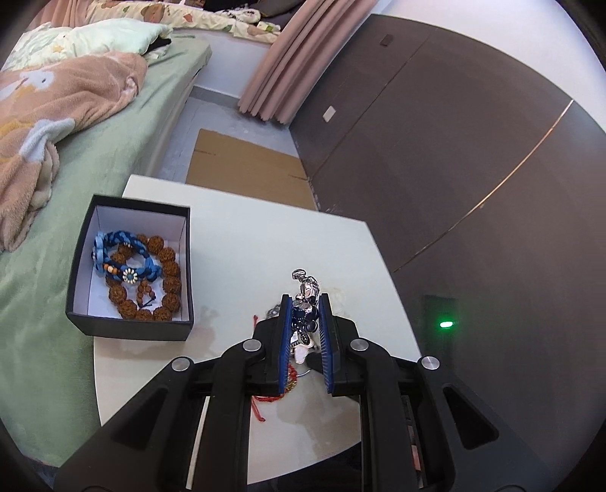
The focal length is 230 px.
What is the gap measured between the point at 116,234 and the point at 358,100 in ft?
4.16

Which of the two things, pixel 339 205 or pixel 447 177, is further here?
pixel 339 205

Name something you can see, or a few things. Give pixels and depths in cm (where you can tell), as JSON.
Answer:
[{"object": "woven blue bracelet", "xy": [125, 265]}, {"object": "white table", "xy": [235, 242], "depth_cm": 28.6}]

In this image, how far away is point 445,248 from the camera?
0.65 metres

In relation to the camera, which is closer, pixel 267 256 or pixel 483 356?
pixel 267 256

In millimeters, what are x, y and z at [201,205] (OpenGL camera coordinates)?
(-136, 51, -289)

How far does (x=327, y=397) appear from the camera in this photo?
22.1 cm

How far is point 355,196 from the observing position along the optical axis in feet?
3.37

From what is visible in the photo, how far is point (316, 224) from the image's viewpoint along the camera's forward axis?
397 mm

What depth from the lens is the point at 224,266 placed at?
259 millimetres

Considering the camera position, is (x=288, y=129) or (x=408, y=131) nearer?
(x=408, y=131)

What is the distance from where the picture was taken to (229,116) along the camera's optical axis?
139.0 cm

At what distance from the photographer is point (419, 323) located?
2.232 feet

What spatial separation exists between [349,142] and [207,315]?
1113 mm

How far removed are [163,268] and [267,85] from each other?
1518 mm

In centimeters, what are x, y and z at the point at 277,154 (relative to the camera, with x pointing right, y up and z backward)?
(-16.1, 55.6, -137.9)

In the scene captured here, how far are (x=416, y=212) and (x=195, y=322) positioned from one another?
0.77 m

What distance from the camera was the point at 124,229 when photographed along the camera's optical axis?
18.5 cm
